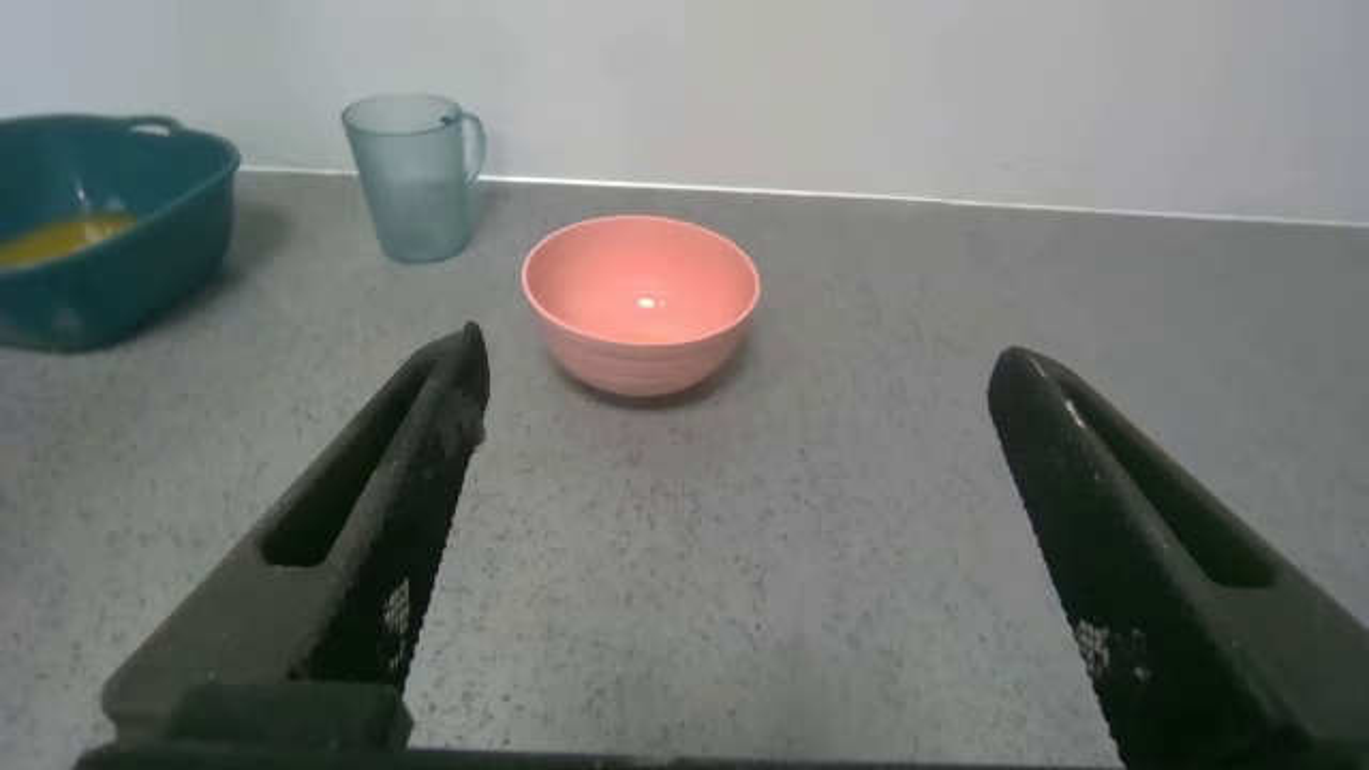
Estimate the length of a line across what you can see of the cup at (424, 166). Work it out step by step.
True span ≈ 13.1 cm
Opposite edges: (403, 95), (452, 255)
Span in pixels = √((452 - 403)² + (255 - 95)²) = 167 px
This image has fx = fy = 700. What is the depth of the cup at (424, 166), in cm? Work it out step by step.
Depth = focal length · true span / span in pixels = 700 · 13.1 / 167 = 54.9 cm
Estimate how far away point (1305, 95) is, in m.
0.665
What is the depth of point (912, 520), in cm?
39.4
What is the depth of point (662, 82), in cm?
63.5
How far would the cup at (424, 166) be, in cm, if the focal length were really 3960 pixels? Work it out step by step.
Depth = focal length · true span / span in pixels = 3960 · 13.1 / 167 = 310.6 cm
